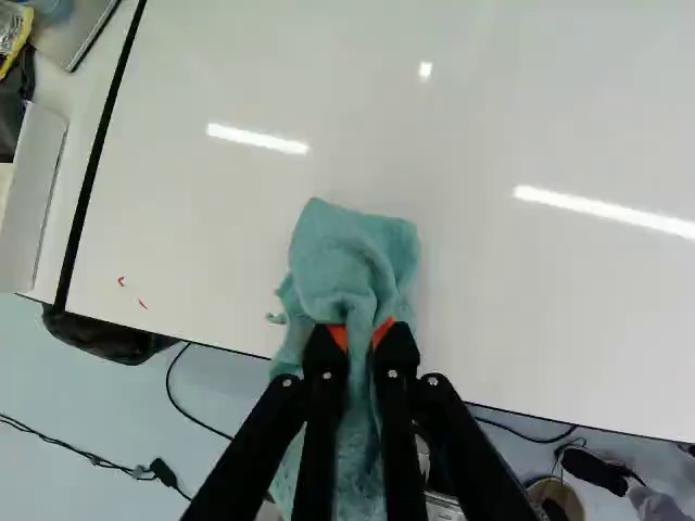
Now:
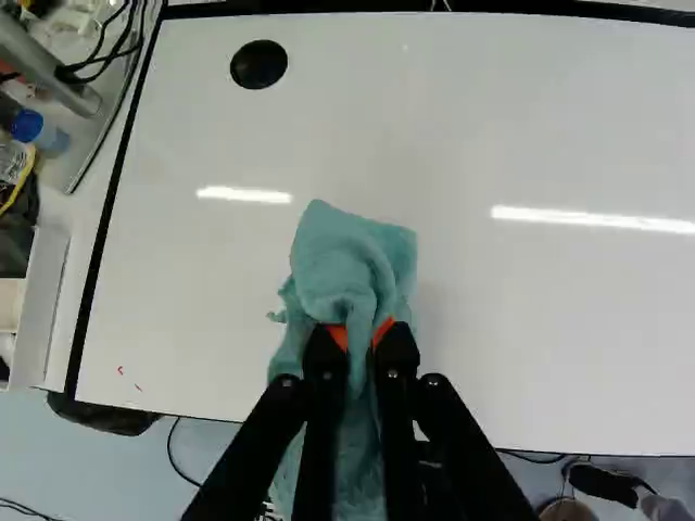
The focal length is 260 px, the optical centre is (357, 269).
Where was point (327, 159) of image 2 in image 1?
[403, 42]
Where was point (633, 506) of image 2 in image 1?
[621, 494]
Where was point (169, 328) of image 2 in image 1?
[184, 237]
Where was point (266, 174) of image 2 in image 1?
[320, 53]
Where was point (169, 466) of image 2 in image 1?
[167, 401]
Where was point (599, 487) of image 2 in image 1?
[590, 472]
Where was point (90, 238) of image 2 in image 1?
[92, 126]
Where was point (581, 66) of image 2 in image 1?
out of view
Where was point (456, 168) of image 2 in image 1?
[571, 77]
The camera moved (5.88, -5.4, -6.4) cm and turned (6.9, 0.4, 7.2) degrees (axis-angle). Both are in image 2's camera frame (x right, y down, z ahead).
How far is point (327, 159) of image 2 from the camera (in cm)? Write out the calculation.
In image 1: (403, 42)
Lens distortion: small
With the camera's turn undone = (403, 42) rotated by (-6.9, -0.4, -7.2) degrees = (373, 89)
Parallax in y = 89 - 159 = -70 px
Pixels from centre = 89 - 269 = -180 px
Depth = (focal length · move down - pixels from centre · move ahead) / parallax = (260 · (-5.4) - (-180) · (-6.4)) / (-70) = (-1404 - 1152) / (-70) = -2556 / (-70) = 36.5 cm
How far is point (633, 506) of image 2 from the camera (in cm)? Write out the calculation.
In image 1: (621, 494)
Lens distortion: too large to triangulate
Estimated depth ≈ 80.9 cm
